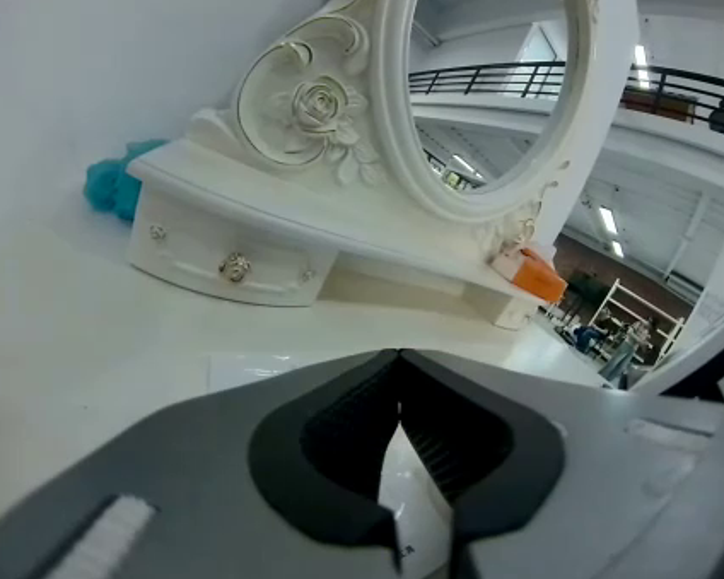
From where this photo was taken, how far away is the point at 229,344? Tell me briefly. The distance from the camera to the point at 229,344 is 187 mm.
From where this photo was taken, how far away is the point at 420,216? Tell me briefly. The distance from the camera to the point at 420,216 is 393 mm.
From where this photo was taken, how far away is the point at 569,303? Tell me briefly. The distance from the camera to the point at 569,303 is 4945 mm.
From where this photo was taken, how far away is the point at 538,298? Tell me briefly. The distance from the camera to the point at 538,298 is 481 mm.
